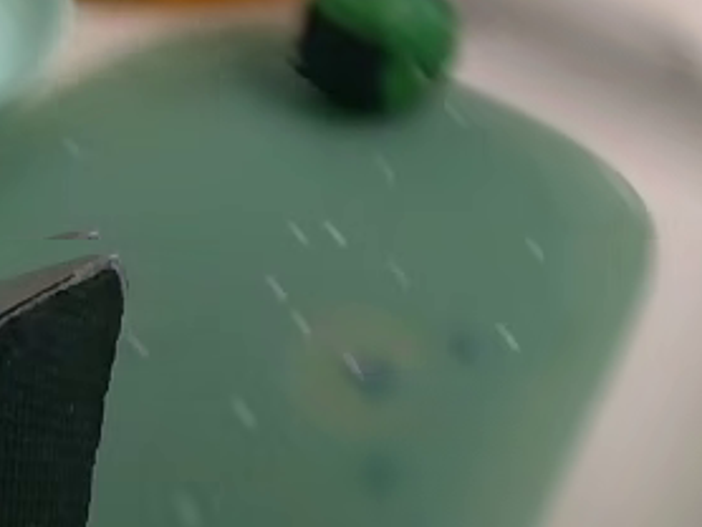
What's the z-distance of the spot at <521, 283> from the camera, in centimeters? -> 30.7 centimeters.
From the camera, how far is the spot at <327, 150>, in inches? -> 13.5 inches.
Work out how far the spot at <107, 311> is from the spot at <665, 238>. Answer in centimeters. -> 28.1 centimeters.
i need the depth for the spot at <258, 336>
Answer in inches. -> 10.6 inches.
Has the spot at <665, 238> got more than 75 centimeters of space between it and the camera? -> No.
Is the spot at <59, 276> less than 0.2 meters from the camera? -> Yes.
